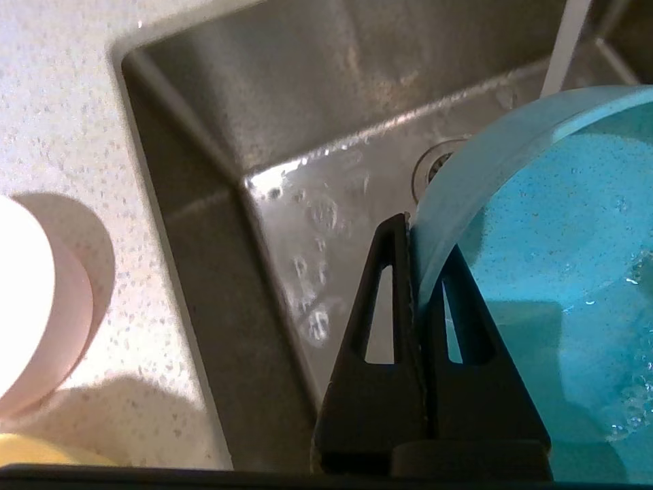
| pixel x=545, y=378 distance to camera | 0.16 m. |
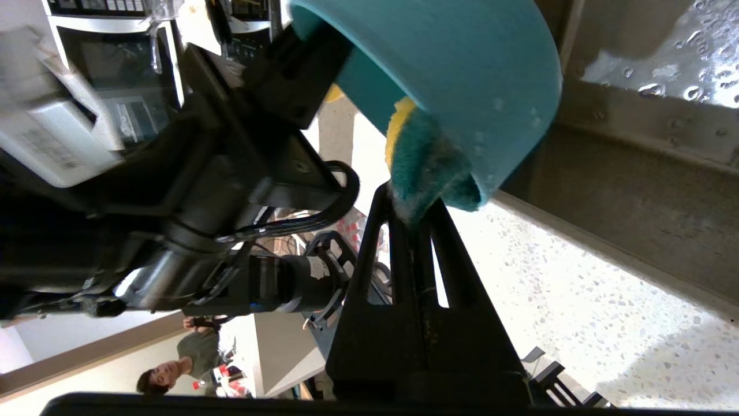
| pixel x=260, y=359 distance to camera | 1.54 m. |
